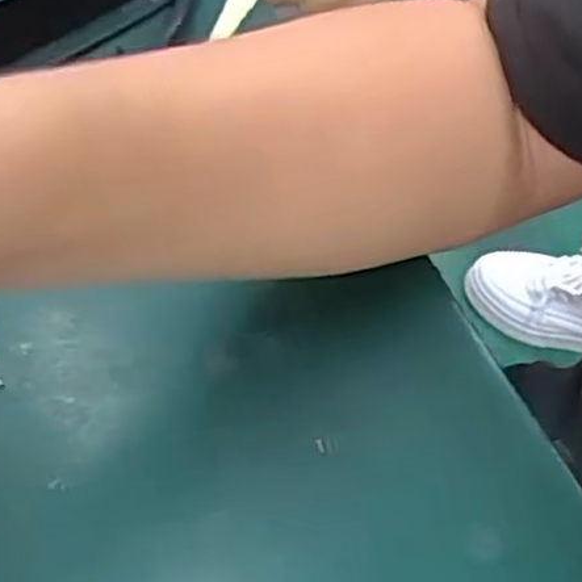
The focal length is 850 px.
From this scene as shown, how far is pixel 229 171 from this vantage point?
25.1cm

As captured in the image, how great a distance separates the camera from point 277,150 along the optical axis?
258 mm

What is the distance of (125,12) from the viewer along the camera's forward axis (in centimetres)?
40.2

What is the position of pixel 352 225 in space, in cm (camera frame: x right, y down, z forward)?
(2.1, -2.2, 29.1)

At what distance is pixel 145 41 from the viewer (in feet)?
1.303

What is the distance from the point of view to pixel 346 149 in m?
0.276

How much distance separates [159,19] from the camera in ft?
1.329

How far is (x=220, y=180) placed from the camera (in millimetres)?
251

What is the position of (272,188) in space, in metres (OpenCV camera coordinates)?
(-0.005, -0.031, 0.263)

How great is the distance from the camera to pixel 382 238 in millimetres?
301

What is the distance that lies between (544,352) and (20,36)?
26.4 centimetres

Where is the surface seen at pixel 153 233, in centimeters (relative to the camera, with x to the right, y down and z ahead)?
(-3.9, -1.6, 24.5)

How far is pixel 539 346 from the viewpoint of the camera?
35.5 centimetres

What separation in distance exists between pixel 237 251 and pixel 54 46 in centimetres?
18.4

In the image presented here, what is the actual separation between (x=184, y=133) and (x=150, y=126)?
0.011 metres

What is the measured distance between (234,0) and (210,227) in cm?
19.2
